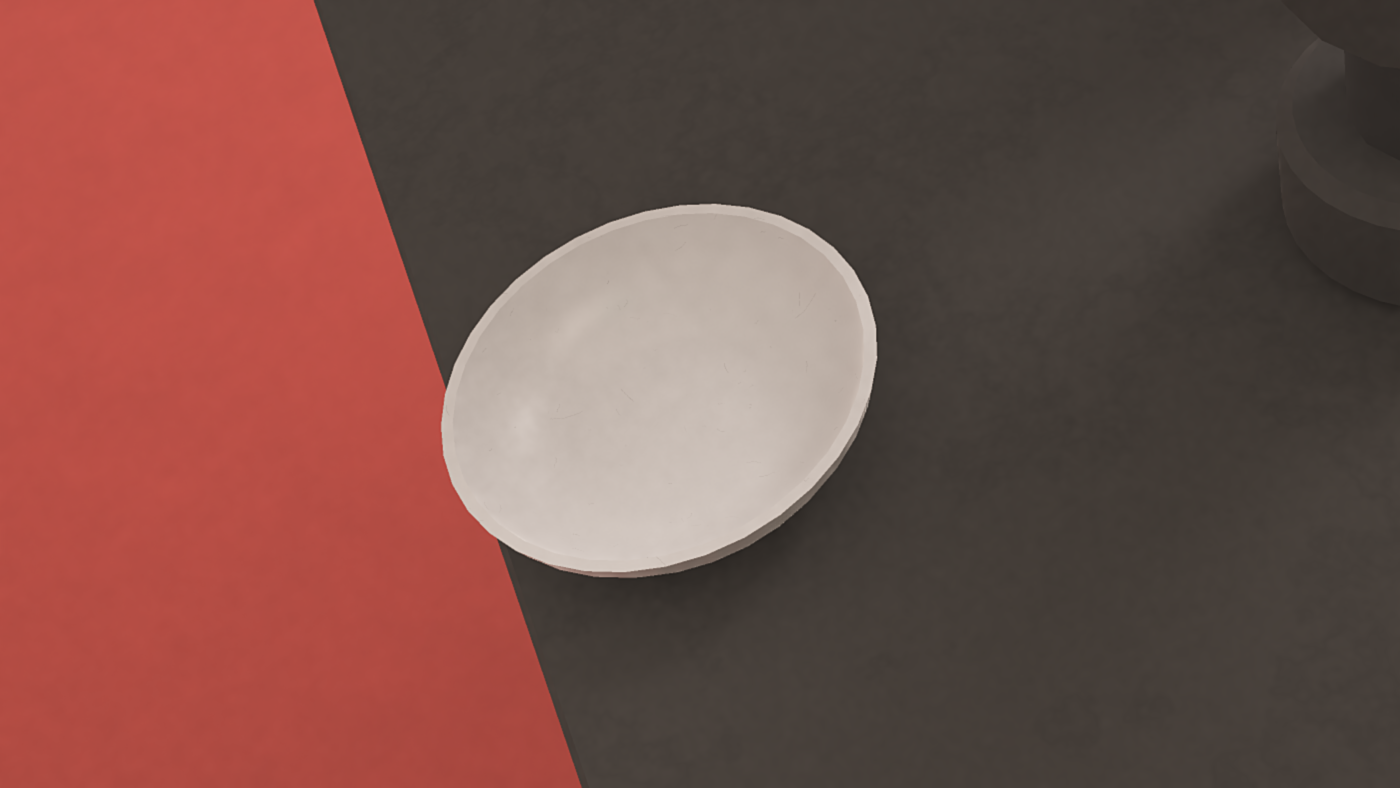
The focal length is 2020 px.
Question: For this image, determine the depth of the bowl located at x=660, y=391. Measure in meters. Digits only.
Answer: 0.512

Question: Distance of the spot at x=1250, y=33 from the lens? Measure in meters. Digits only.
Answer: 0.533

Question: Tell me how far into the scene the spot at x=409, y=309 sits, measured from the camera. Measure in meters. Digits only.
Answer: 1.644

